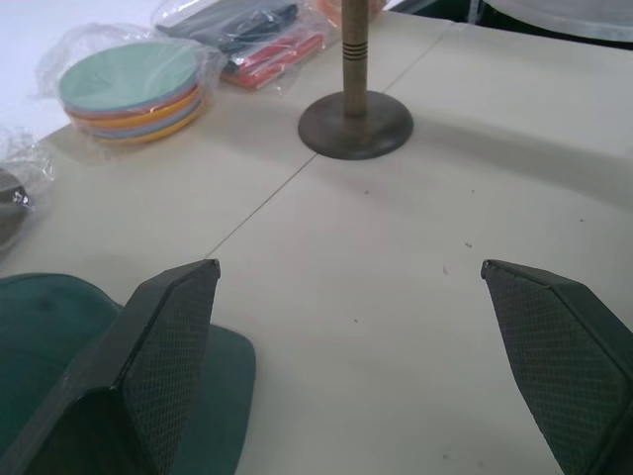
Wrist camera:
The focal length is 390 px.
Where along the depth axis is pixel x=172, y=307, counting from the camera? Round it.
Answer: 7 centimetres
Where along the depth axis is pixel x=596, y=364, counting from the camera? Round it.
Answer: 6 centimetres
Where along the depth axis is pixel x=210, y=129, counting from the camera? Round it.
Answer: 55 centimetres
